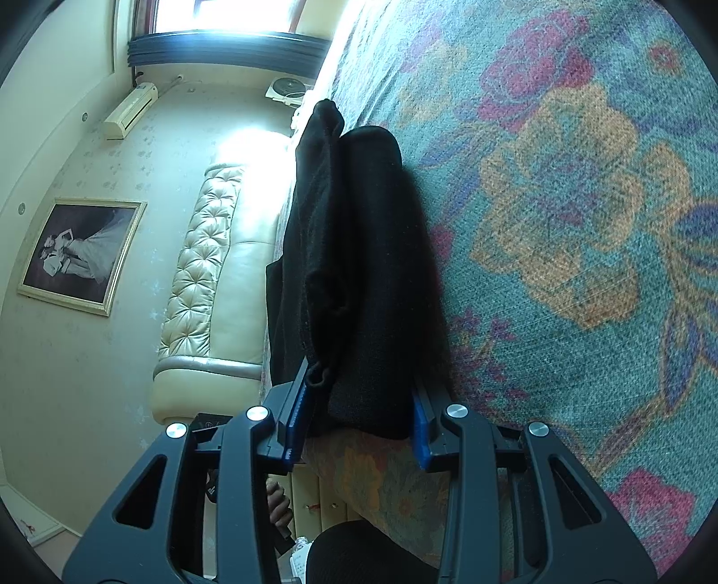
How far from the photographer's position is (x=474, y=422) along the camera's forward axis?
7.4 centimetres

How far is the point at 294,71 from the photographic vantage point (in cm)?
215.2

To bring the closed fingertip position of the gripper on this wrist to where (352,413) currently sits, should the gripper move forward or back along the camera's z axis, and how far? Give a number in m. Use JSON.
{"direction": "back", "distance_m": 0.027}

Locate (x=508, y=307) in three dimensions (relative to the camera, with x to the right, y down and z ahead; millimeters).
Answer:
(56, 6, 94)

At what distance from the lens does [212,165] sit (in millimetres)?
1612

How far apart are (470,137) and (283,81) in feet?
9.852

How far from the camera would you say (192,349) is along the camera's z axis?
3.811 feet

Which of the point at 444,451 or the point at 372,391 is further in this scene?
the point at 372,391

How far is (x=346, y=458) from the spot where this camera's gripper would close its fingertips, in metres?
0.145

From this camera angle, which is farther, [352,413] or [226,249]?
[226,249]

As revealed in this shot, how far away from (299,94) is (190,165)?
1250 mm

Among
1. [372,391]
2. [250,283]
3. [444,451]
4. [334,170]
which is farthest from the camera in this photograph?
[250,283]

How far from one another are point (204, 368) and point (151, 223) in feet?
4.160

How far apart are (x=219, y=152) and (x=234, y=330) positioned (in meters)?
1.405

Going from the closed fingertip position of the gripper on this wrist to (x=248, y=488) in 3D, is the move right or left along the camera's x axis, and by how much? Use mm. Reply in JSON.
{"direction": "left", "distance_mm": 28}

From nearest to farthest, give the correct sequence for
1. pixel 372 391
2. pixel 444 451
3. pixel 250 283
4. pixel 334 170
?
pixel 444 451 → pixel 372 391 → pixel 334 170 → pixel 250 283

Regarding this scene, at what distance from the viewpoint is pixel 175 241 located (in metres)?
1.579

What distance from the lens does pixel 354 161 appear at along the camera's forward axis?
14.9 centimetres

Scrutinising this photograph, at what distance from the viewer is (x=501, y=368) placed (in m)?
0.094

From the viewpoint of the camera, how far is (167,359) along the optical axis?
1114 mm

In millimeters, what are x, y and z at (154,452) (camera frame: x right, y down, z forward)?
(-60, 46, 52)

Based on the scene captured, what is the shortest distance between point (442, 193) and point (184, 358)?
4.568 ft

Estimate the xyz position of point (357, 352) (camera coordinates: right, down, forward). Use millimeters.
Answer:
(-2, 25, 111)

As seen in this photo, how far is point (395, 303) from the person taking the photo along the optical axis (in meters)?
0.113

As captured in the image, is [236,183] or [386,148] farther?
[236,183]

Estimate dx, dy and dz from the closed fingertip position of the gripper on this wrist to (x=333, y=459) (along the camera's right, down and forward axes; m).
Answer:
(-0.031, 0.135, 0.116)

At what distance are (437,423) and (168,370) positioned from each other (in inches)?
57.34
